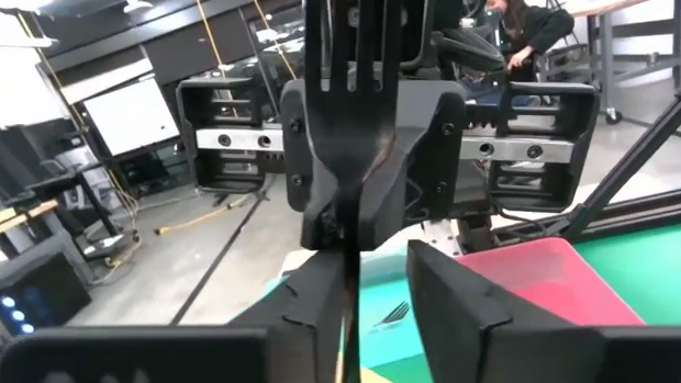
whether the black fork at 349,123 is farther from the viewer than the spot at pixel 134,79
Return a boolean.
False
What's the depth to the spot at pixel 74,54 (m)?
Roughly 4.41 m
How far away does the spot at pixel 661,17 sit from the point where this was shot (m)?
Roughly 3.00 m
